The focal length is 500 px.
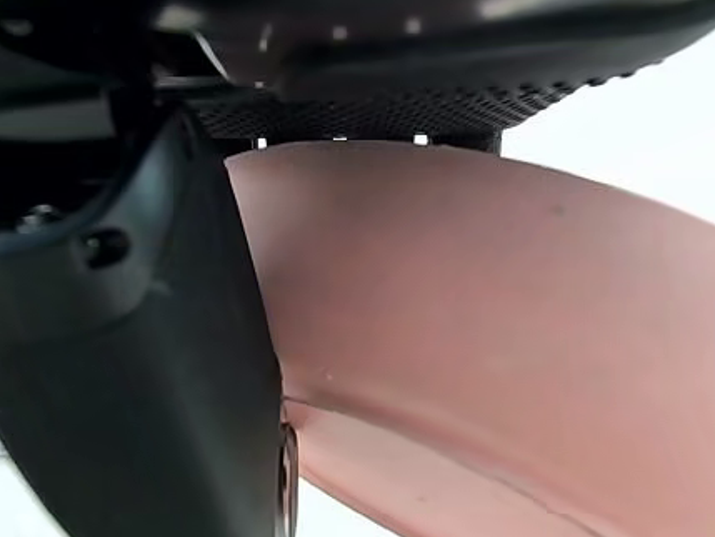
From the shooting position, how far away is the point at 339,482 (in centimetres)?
17.2

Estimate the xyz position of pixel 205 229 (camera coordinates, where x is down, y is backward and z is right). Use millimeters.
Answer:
(-4, -56, -17)

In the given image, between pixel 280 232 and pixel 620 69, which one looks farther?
pixel 280 232

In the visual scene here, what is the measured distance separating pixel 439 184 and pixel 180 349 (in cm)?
4.6

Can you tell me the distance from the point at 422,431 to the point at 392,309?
18mm

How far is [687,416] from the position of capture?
0.224ft

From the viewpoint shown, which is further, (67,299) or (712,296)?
(712,296)

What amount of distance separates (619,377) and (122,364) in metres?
0.06

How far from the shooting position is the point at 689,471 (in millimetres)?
68

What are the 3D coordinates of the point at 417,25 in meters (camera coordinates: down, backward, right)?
(-0.024, -0.052, 0.006)

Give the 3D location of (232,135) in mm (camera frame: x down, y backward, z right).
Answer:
(-23, -89, -22)

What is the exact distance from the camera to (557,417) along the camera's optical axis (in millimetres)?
68

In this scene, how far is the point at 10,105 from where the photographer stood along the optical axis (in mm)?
50

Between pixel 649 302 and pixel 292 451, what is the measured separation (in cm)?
6.7

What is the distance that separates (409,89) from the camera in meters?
0.06

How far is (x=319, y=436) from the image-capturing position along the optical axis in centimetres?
15.2

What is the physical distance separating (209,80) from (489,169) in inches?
1.67

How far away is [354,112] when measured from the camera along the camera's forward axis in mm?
77

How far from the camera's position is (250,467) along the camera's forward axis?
6.6 cm

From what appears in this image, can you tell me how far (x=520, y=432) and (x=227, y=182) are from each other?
0.05 metres
